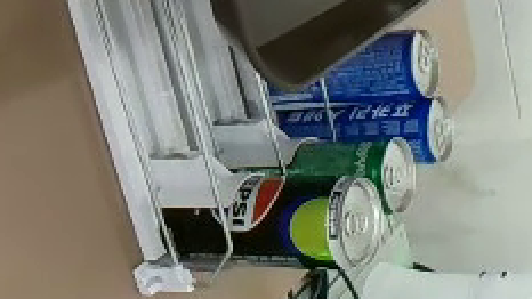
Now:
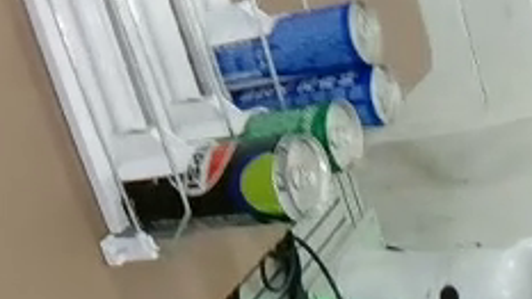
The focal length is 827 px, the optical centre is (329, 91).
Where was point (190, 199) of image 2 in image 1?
[233, 235]
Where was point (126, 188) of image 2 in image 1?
[165, 215]
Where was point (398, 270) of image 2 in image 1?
[425, 291]
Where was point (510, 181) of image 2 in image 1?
out of view
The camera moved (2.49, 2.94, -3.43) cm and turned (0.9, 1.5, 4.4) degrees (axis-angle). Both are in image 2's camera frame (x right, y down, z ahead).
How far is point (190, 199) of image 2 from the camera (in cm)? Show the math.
Match in image 1: (233, 235)
Lens distortion: small
Without the rotation = (233, 235) rotated by (-0.9, -1.5, -4.4) degrees = (223, 257)
Shift in y = 257 - 199 = 58 px
Pixels from centre = 257 - 91 = 166 px
Depth = (focal length · move down - pixels from centre · move ahead) / shift = (827 · 2.94 - 166 · (-3.43)) / 58 = (2431.38 - (-569.38)) / 58 = 3000.76 / 58 = 51.7 cm
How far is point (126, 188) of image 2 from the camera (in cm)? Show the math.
Match in image 1: (165, 215)
Lens distortion: small
Without the rotation = (165, 215) rotated by (-0.9, -1.5, -4.4) degrees = (153, 242)
Shift in y = 242 - 188 = 54 px
Pixels from centre = 242 - 91 = 151 px
Depth = (focal length · move down - pixels from centre · move ahead) / shift = (827 · 2.94 - 151 · (-3.43)) / 54 = (2431.38 - (-517.93)) / 54 = 2949.31 / 54 = 54.6 cm
